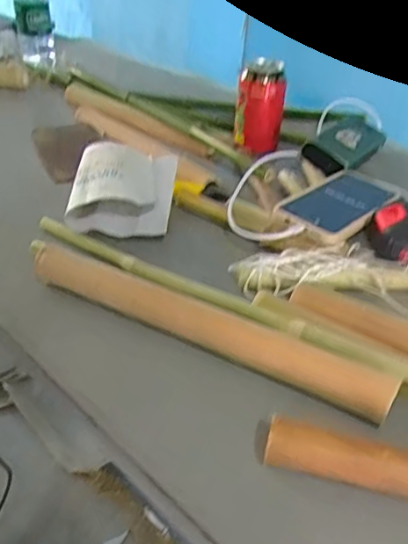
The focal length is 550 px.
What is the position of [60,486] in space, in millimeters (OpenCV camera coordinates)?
(-321, 478, 1184)

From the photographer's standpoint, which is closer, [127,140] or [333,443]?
[333,443]

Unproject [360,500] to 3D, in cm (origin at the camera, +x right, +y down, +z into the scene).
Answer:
(9.8, 14.3, 33.5)

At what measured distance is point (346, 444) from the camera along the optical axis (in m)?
0.350

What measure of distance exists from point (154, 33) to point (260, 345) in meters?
1.332

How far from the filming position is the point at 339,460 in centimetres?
34.5

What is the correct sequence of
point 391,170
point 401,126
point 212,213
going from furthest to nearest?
point 401,126, point 391,170, point 212,213

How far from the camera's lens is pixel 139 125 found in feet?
2.799

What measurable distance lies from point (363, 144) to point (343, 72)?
90.7cm

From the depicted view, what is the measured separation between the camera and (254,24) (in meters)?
1.550

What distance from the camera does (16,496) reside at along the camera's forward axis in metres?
1.157

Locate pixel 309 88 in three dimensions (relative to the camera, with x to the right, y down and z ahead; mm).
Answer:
(292, -504, 1606)

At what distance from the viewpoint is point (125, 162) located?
0.653 metres

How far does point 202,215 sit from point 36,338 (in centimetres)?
25.6

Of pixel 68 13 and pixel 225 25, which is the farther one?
pixel 68 13

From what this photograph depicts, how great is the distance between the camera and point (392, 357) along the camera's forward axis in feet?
1.425

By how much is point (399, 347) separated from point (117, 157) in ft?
1.269

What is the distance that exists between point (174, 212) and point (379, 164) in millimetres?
314

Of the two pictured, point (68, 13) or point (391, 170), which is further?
point (68, 13)

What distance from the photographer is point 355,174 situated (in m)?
0.702

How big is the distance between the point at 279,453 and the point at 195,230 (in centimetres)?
32.2

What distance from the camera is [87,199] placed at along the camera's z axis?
1.908 feet

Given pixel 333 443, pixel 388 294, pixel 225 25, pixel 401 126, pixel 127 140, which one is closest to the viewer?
pixel 333 443
